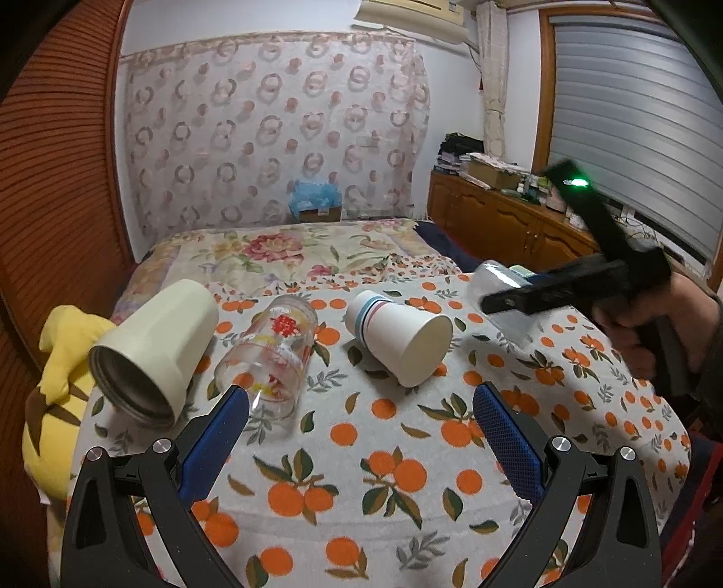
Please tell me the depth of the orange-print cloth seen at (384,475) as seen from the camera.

~17 cm

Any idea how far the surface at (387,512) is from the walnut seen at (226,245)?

no walnut in view

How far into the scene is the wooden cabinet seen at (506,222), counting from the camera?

~148 cm

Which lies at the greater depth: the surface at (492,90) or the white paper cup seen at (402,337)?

the surface at (492,90)

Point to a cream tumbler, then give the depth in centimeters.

(158,348), 16 cm

